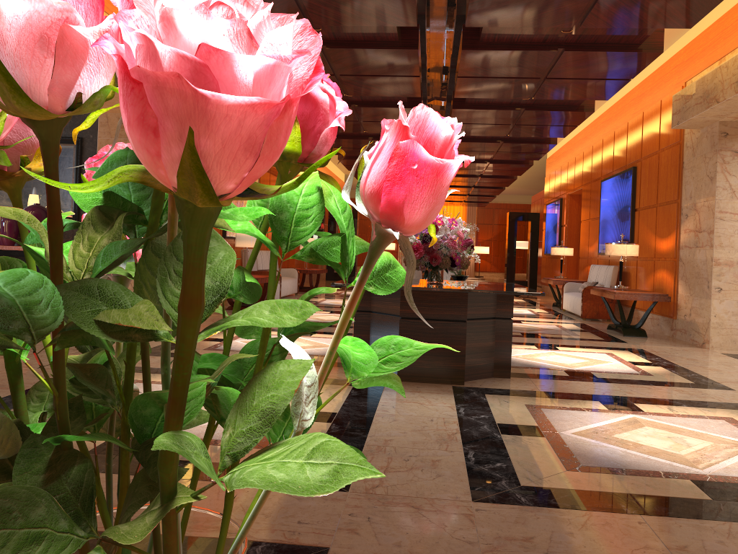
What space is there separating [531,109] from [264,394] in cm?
1020

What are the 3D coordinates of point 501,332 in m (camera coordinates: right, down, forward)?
(1.10, 0.67, 5.27)

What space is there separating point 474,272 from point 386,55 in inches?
1009

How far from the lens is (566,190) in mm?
15968

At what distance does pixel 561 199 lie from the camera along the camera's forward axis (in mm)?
16330

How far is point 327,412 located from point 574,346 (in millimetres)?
4380

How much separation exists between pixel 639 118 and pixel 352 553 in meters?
10.0

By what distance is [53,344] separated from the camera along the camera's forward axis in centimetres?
27

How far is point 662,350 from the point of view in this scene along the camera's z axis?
7.41m

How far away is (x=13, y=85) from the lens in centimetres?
23

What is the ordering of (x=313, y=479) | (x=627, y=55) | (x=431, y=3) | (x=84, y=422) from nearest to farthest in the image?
1. (x=313, y=479)
2. (x=84, y=422)
3. (x=627, y=55)
4. (x=431, y=3)

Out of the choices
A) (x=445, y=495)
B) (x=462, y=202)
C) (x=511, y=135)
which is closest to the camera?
(x=445, y=495)

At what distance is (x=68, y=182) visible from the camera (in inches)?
386

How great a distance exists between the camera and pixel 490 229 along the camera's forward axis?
3218 cm

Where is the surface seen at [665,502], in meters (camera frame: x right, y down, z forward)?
(1.24, 1.05, 2.66)

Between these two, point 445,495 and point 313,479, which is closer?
point 313,479

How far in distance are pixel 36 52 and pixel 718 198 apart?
28.2 ft

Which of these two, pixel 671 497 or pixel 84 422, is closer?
pixel 84 422

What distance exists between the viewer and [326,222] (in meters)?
22.1

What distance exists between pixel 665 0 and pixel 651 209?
479 cm

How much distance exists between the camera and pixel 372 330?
17.5 feet

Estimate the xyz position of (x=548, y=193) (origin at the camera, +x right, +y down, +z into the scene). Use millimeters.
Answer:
(5166, -1664, 18420)

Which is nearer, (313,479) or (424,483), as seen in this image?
(313,479)
